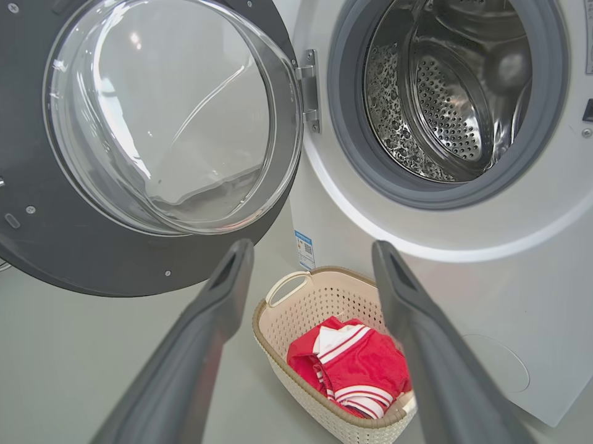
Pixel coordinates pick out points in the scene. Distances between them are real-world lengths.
<question>how far away is the point at <585, 52> from the point at <333, 383>
Answer in a sentence.</question>
<answer>I'd say 18.6 inches.</answer>
<question>What's the depth to the point at <333, 383>? Answer in a sentence.</question>
<answer>It's roughly 17.0 inches from the lens.</answer>
<question>Tell me the distance from the camera to the point at <246, 356>. Tell me briefly.</question>
<answer>Around 23.4 inches.</answer>
<question>How distant is the point at <272, 89> from the point at <246, 356>? Tell me briefly.</question>
<answer>19.2 inches or so.</answer>
<question>Quick one: depth of the point at <585, 52>? Tell me briefly.</question>
<answer>Maybe 10.5 inches.</answer>
<question>Tell me how much more distant the point at <226, 173> is than the point at <534, 18>. Tell me briefly.</question>
<answer>by 4.6 inches</answer>
<question>how far away is the point at <226, 173> from the point at <534, 18>
Tell me briefly.</question>
<answer>About 13.9 inches.</answer>
<question>please estimate depth for the point at <272, 89>
Tell me briefly.</question>
<answer>Estimated at 16.7 inches.</answer>
